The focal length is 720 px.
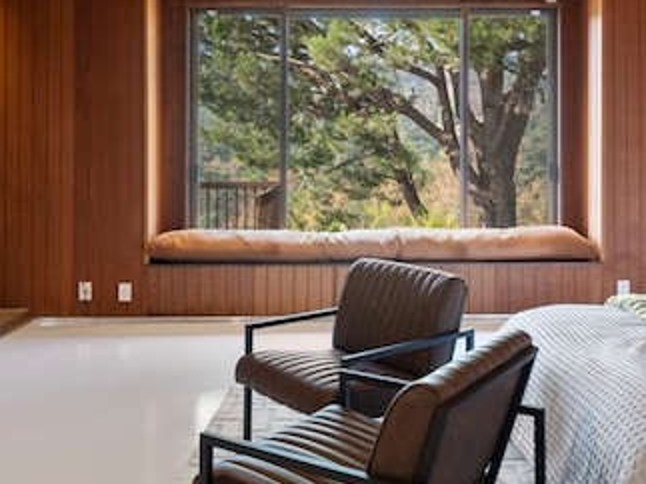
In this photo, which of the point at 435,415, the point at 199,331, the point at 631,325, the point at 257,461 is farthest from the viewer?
the point at 199,331

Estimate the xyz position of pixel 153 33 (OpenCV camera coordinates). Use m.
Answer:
(-1.25, -1.54, 5.25)

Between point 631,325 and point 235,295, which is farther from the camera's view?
point 235,295

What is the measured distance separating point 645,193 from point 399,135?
187 cm

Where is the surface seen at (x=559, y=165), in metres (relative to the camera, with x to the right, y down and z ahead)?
(1.83, -0.60, 5.51)

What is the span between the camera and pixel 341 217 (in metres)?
5.76

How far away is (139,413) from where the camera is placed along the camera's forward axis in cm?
351

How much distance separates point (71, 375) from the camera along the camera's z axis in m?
4.10

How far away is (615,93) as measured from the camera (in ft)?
16.6

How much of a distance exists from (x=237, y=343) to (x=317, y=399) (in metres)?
2.13

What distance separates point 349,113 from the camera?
567 centimetres

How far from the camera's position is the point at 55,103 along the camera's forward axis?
16.9 feet

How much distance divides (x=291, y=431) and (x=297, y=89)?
12.8ft

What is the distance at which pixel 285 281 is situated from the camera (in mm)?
5229

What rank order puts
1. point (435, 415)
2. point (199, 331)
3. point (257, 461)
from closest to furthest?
point (435, 415), point (257, 461), point (199, 331)

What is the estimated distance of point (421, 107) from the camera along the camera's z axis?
5.65 metres

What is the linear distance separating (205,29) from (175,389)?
117 inches

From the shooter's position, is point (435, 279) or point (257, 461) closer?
point (257, 461)

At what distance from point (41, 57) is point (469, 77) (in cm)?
318

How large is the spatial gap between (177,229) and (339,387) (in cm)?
337

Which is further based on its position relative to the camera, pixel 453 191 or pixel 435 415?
pixel 453 191

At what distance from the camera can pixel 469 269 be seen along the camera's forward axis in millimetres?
5171

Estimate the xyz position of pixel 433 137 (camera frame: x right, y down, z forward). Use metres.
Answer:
(0.88, -0.84, 5.66)
